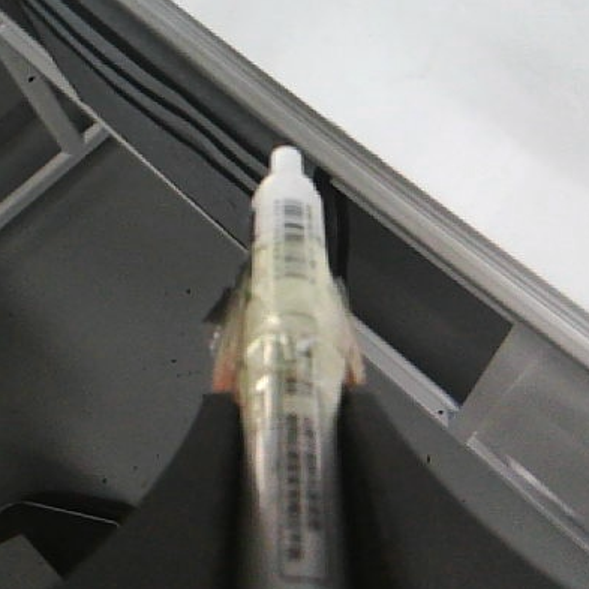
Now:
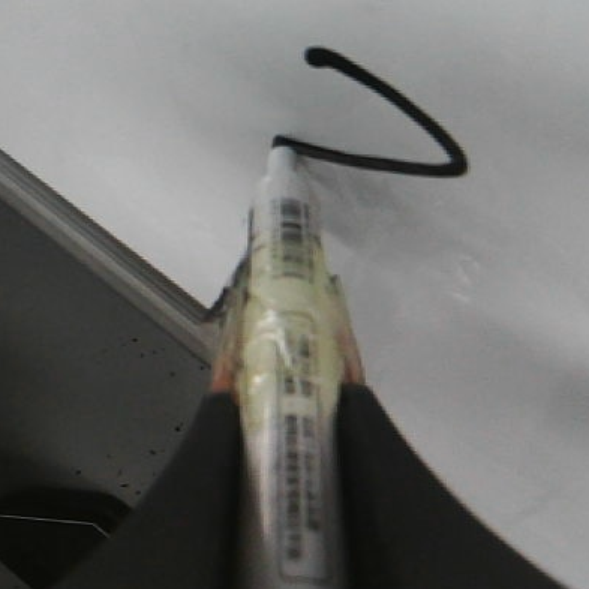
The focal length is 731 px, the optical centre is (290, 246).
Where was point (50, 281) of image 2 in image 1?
[104, 300]
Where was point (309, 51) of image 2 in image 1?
out of view
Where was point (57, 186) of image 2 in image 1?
[228, 28]
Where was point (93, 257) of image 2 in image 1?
[242, 83]
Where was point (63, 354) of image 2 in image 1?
[106, 368]
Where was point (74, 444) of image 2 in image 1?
[104, 453]
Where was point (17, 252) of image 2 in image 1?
[78, 272]
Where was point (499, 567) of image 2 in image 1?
on the gripper
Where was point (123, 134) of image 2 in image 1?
out of view
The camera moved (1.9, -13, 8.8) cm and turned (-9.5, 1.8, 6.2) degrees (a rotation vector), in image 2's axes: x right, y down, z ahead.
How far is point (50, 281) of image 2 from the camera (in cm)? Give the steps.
In image 1: (104, 300)
Lens distortion: small
With the camera's turn undone = (104, 300) rotated by (9.5, -1.8, -6.2) degrees = (80, 200)
Parallax in y = 200 − 281 = -81 px
Pixels from centre = 200 − 246 = -46 px
Depth = (focal length × move down − pixels from centre × move ahead) ÷ parallax = (731 × (-13) − (-46) × 8.8) ÷ (-81) = (-9503 − (-404.8)) ÷ (-81) = -9098.2 ÷ (-81) = 112.3 cm
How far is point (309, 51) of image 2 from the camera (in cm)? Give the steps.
In image 1: out of view, so can't triangulate
Depth by eye ≈ 14.3 cm
